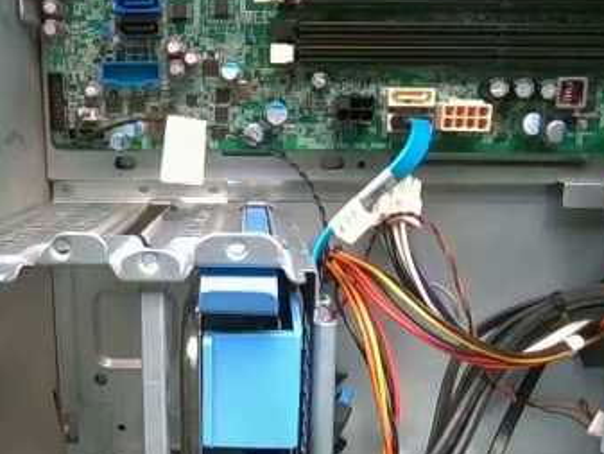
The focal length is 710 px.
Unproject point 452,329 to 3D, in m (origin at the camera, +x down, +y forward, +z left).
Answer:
(0.035, 0.242, -0.050)

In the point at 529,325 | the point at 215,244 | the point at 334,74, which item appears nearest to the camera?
the point at 215,244

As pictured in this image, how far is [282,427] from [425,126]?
0.134 meters

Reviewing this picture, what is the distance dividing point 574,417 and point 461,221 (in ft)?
0.335

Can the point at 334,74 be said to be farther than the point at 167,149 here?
Yes

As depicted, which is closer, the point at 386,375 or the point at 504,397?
the point at 386,375

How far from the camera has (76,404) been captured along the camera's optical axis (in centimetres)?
30.6

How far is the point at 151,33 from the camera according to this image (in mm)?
269

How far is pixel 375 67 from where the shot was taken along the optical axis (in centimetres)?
28.0

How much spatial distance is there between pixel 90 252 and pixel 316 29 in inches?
6.23

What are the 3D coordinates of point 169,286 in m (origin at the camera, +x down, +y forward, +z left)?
(0.013, 0.152, 0.029)

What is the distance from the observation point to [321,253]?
0.240 meters

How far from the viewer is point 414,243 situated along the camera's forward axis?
30.7cm

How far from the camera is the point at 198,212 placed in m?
0.248

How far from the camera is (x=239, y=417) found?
0.152 m

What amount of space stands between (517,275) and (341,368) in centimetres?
8.5

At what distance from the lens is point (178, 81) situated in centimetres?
27.6

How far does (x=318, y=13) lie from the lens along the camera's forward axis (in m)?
0.272

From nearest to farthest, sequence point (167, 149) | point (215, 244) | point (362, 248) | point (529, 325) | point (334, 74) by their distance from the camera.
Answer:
point (215, 244) → point (167, 149) → point (529, 325) → point (334, 74) → point (362, 248)

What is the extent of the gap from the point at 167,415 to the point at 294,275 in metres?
0.044

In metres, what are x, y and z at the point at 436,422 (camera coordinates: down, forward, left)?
(0.073, 0.265, -0.050)

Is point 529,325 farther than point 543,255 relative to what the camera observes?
No

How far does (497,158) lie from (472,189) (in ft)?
0.052
